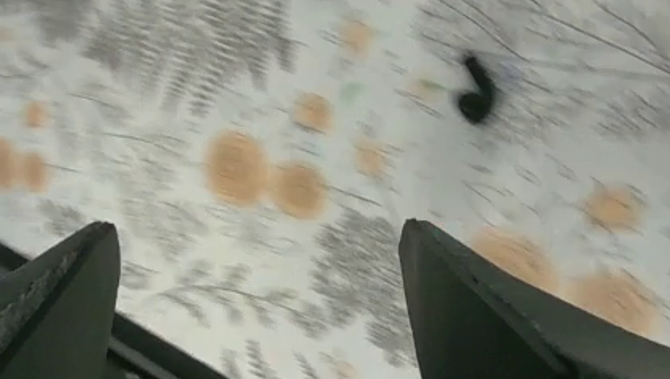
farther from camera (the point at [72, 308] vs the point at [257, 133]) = point at [257, 133]
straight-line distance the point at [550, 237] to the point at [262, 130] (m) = 0.147
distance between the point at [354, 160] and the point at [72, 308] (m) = 0.229
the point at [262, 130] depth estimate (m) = 0.351
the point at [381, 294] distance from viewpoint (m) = 0.328
